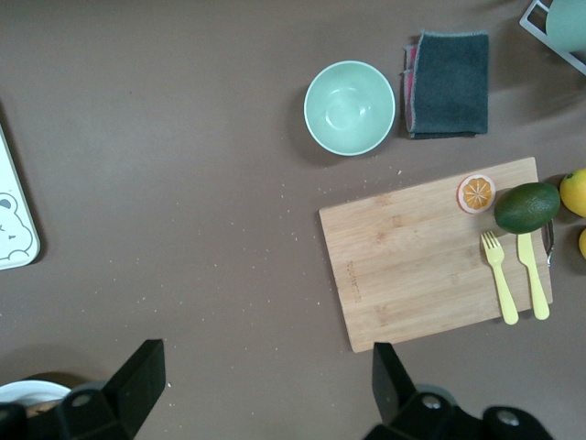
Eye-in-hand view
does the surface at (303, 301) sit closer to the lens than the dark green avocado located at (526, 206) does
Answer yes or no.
no
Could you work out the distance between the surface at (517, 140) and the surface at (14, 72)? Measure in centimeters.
73.4
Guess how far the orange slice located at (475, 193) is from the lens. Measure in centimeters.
52.1
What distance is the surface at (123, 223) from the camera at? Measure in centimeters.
53.4
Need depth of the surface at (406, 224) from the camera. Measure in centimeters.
53.0
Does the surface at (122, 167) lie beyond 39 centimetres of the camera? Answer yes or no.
yes
